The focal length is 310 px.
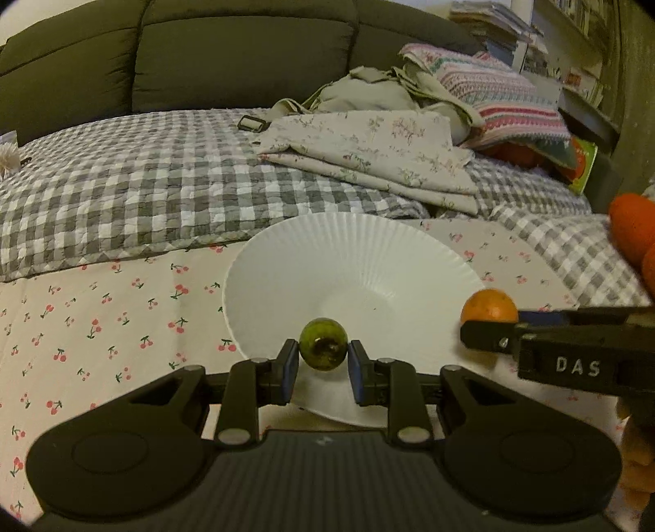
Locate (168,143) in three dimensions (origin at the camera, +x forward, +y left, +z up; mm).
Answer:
(371, 224, 190)

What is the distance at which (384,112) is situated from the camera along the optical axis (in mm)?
472

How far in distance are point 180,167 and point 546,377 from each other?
15.17 inches

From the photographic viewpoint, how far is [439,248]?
281mm

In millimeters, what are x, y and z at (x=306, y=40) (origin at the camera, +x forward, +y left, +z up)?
(616, 44, 606)

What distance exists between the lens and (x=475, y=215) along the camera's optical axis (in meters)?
0.389

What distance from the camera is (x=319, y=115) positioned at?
484 millimetres

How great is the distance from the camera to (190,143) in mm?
382

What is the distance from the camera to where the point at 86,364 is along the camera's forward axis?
17.9cm

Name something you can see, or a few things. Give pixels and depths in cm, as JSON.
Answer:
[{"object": "white plate", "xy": [360, 261], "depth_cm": 28.5}]

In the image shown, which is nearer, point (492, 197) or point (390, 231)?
point (390, 231)

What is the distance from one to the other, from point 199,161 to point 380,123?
1.010ft

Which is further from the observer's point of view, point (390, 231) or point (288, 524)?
point (390, 231)

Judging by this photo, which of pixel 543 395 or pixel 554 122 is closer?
pixel 543 395

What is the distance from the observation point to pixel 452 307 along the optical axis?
0.801 feet

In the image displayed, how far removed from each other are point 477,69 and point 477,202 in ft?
1.215

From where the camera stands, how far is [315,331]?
5.91 inches

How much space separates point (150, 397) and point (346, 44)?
89.0 cm
